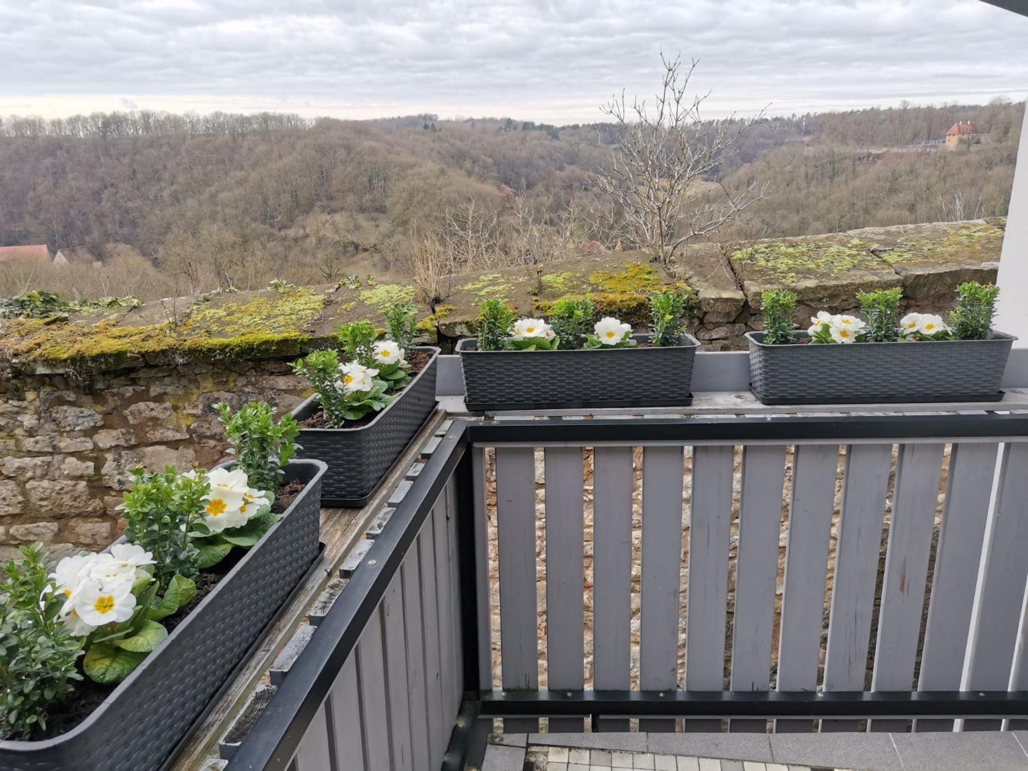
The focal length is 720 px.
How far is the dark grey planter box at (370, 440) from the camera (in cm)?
128.3
